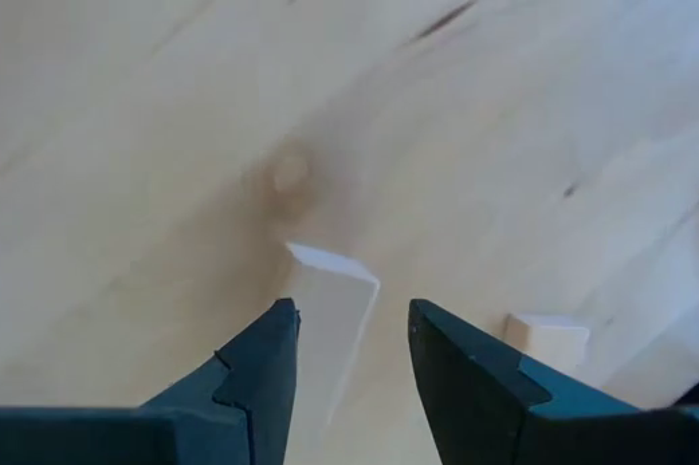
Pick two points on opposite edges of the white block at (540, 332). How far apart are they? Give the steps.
Actual size ≈ 4.1 cm
Edges: (508, 316), (584, 354)
Apparent size = √((584 - 508)² + (354 - 316)²) = 85 px
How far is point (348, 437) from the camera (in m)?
0.19
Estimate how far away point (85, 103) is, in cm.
13.6
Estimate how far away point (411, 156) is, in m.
0.17
